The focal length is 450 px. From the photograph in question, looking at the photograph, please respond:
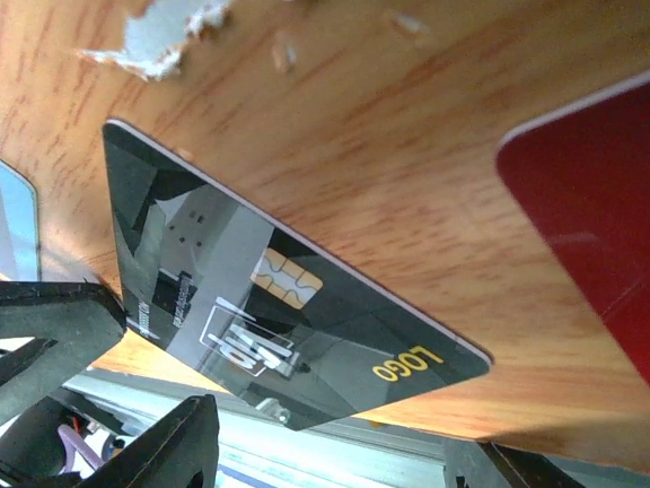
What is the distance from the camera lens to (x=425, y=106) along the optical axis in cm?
2.9

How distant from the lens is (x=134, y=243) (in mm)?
71

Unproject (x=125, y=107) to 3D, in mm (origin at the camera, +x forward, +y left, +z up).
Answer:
(45, 20, 14)

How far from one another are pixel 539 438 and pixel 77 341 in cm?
10.1

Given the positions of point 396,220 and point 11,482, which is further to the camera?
point 11,482

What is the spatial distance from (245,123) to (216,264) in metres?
0.03

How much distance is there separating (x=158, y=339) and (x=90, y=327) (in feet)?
0.05

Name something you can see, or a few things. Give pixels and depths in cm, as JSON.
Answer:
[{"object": "black card", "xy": [265, 297], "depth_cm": 6.3}]

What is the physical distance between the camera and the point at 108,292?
0.10 meters

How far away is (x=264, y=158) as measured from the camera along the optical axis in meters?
0.04

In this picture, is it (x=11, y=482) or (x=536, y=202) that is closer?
(x=536, y=202)

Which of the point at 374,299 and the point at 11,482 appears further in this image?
the point at 11,482

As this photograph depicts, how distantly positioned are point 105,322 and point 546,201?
10.4 centimetres

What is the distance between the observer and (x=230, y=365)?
3.87 inches

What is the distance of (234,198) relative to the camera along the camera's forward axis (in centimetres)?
4.9

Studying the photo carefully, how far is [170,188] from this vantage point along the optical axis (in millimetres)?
53

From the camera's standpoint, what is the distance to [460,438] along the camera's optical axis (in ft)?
0.24

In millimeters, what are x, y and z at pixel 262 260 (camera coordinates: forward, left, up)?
(55, 8, -2)
